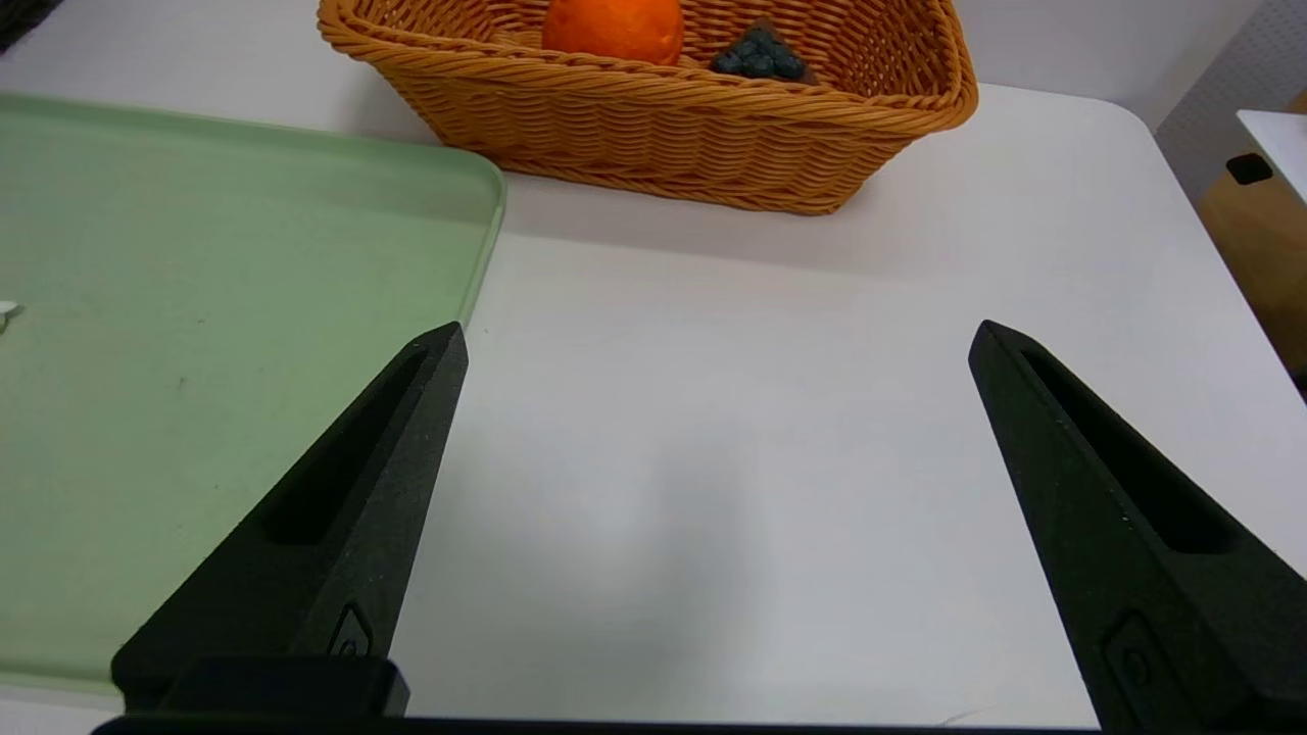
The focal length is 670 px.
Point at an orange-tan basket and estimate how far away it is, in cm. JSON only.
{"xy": [682, 131], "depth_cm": 31.3}
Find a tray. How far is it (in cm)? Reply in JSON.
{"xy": [233, 253], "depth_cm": 31.4}
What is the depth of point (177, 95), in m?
0.385
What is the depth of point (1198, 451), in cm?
30.1
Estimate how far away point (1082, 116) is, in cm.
46.0
